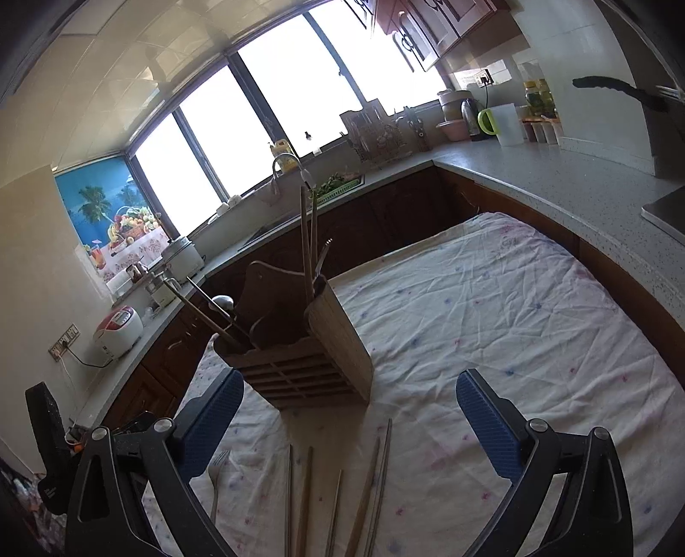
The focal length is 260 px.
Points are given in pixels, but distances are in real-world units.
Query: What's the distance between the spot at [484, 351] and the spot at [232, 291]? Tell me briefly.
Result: approx 150.4 cm
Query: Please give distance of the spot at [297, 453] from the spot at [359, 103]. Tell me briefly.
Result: Estimated: 197.0 cm.
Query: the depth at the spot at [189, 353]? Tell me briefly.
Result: Roughly 116.1 cm from the viewpoint.
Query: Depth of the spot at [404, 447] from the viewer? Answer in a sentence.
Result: It's about 22.2 cm away.
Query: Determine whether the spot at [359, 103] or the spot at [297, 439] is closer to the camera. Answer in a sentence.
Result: That's the spot at [297, 439].
